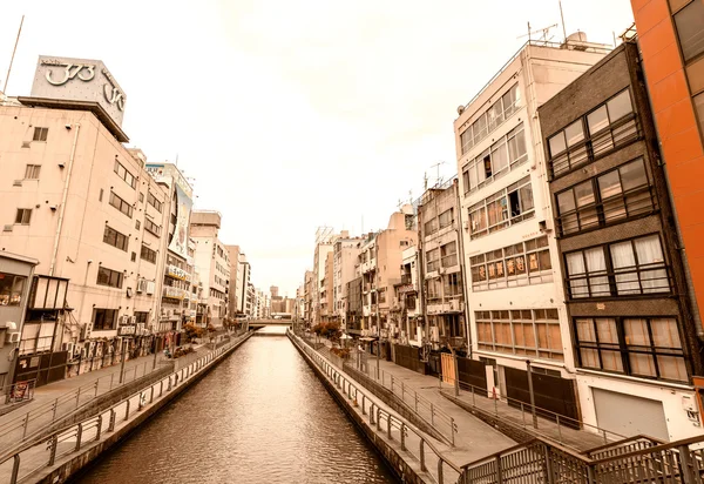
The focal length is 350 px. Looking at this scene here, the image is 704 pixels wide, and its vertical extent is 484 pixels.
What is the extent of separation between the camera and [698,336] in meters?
12.0

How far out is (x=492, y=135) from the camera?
2345cm

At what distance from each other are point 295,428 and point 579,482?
59.1ft

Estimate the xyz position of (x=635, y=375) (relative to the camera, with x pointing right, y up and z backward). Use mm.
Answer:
(10916, -5130, -13672)

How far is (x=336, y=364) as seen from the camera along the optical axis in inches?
1602

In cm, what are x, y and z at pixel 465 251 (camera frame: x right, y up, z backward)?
(846, -75, -2652)

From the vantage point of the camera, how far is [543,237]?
1883cm

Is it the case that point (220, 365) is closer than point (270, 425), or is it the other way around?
point (270, 425)

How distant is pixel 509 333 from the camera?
21219 mm

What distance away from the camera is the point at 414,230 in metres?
53.9

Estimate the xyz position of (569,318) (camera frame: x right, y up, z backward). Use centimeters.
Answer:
(1032, -364, -1683)

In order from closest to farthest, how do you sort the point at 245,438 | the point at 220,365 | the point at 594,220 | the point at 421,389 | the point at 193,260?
the point at 594,220 → the point at 245,438 → the point at 421,389 → the point at 220,365 → the point at 193,260

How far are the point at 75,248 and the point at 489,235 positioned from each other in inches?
1341

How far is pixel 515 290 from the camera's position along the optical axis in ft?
68.1

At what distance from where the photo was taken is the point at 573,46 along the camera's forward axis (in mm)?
20922

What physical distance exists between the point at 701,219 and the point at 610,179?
13.6 ft

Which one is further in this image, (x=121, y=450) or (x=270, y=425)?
(x=270, y=425)

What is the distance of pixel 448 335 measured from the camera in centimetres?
2939

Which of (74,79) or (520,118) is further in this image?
(74,79)

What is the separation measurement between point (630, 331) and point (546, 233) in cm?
602

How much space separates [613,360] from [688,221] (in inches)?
249

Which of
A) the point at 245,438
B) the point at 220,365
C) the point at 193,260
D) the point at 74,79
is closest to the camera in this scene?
the point at 245,438

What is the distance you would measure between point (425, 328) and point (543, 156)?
785 inches
